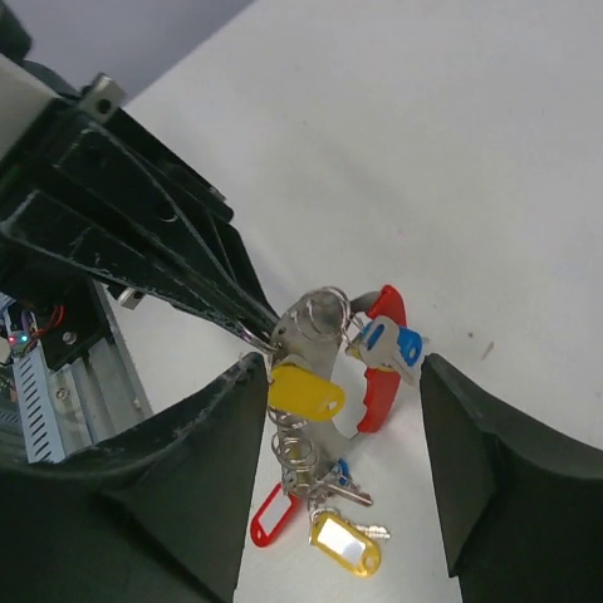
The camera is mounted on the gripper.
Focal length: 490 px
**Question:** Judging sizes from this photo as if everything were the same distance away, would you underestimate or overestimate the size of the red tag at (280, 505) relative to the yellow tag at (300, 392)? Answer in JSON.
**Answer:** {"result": "underestimate"}

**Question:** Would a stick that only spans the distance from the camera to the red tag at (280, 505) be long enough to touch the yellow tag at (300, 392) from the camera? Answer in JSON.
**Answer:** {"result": "yes"}

